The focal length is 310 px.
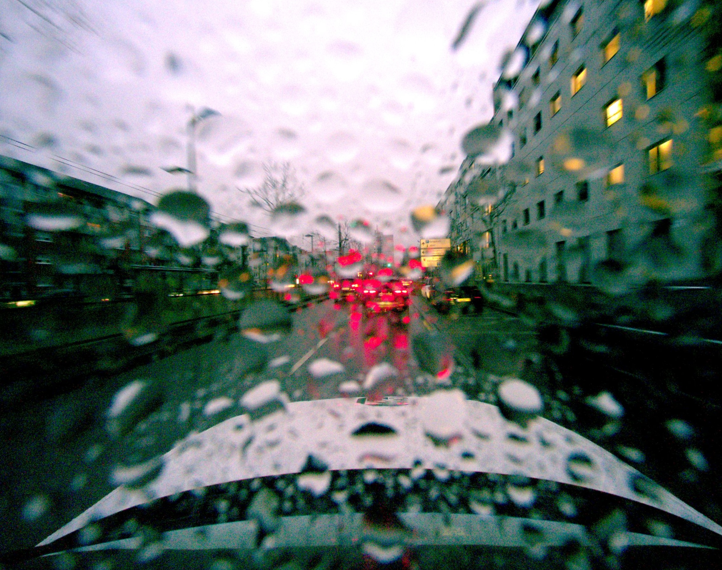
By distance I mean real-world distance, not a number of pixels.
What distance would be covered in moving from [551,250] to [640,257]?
8.51m

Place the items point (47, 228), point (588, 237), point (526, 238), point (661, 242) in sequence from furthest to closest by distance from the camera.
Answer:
point (47, 228)
point (526, 238)
point (588, 237)
point (661, 242)

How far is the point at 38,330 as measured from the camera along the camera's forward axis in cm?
524

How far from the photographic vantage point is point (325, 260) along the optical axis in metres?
30.9

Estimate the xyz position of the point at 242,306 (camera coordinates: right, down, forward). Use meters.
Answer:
(-4.39, 0.78, 12.00)

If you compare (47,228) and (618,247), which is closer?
(618,247)

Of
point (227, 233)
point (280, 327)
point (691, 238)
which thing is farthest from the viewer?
point (227, 233)

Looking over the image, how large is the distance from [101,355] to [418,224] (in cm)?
2486

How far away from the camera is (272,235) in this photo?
17.1 m

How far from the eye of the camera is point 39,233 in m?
38.9

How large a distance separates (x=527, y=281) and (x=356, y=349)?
22191 mm

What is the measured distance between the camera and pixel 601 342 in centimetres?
329

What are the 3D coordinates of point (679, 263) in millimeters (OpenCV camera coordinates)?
(13398, -900, 12429)

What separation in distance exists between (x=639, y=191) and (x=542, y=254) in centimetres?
1071

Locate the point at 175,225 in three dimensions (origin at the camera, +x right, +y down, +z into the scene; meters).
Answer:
(-39.15, -12.51, 68.48)

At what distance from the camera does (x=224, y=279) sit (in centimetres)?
7906

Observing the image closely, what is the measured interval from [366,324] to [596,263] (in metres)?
15.4

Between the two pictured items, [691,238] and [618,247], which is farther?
[618,247]

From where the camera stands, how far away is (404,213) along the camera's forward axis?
27749 millimetres

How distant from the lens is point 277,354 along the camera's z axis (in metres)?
6.76

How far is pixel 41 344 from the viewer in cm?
539

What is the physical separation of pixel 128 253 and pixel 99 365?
5512cm

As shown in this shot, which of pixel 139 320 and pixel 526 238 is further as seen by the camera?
pixel 526 238
